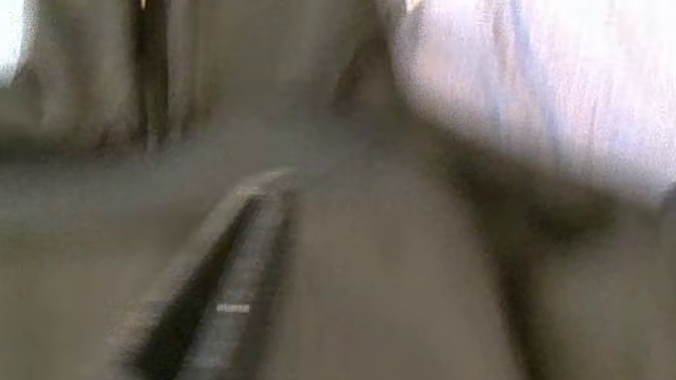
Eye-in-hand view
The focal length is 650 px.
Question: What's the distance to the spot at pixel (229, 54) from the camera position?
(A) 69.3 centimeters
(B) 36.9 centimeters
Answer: (B)

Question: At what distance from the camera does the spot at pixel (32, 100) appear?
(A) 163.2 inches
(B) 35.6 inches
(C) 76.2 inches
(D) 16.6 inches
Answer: (D)

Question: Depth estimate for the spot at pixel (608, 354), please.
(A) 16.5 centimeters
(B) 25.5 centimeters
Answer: (B)

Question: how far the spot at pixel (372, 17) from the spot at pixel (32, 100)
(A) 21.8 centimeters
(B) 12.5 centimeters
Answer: (A)

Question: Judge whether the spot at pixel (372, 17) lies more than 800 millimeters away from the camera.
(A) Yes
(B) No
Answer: (B)

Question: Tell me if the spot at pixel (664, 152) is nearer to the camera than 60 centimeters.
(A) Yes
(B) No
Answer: (A)

